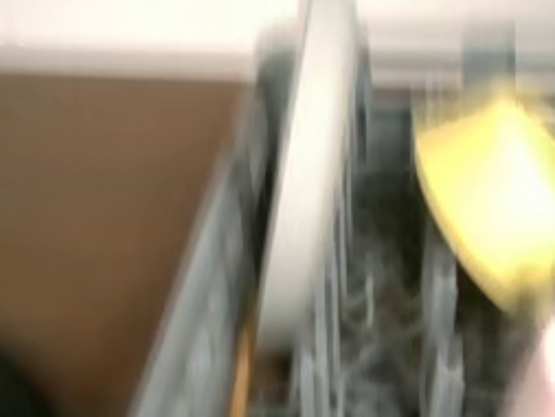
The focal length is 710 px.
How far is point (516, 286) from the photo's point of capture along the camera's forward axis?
340 millimetres

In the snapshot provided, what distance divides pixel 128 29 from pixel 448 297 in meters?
0.472

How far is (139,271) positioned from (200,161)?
0.133 meters

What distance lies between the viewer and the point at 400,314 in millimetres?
403

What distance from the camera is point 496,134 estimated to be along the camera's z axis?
0.347 meters

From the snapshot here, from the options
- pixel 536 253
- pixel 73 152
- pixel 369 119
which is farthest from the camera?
pixel 73 152

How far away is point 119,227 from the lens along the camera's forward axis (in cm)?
51.1

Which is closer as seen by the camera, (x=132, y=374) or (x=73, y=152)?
(x=132, y=374)

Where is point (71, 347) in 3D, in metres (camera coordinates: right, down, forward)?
(-0.120, 0.082, 0.420)

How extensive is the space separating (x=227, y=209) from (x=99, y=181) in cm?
23.4

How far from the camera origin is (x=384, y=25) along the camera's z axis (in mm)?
637

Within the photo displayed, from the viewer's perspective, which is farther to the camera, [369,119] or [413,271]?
[369,119]

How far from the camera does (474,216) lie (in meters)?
0.339

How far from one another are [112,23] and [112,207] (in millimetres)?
235

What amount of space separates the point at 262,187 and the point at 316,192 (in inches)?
5.28

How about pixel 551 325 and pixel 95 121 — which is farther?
pixel 95 121

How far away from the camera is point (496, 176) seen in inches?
13.41

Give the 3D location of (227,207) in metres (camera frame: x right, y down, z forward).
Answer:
(-0.025, -0.001, 0.357)

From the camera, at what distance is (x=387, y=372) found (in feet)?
1.211

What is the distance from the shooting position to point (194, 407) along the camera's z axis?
298 mm

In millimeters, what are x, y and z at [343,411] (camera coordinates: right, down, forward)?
(33, 100, 351)

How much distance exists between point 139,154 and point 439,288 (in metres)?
0.331

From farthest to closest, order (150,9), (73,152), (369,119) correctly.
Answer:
1. (150,9)
2. (73,152)
3. (369,119)
